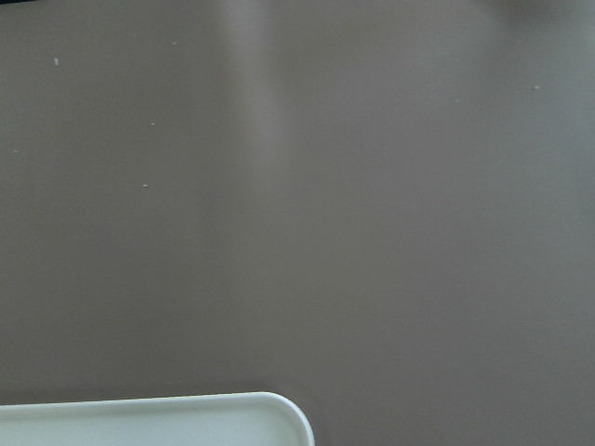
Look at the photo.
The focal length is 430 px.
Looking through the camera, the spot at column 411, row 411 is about 12.3 in away.
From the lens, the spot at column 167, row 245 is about 13.9 in away.
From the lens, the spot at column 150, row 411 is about 12.5 in away.
